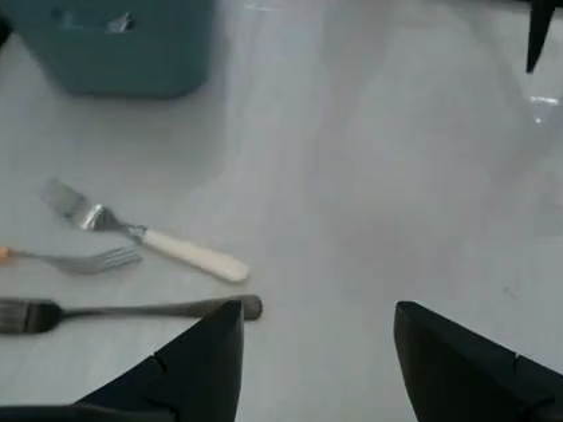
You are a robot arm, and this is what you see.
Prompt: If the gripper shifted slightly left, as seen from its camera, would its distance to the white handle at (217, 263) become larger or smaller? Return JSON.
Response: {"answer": "smaller"}

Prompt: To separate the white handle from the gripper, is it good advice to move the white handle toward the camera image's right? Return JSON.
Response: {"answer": "no"}

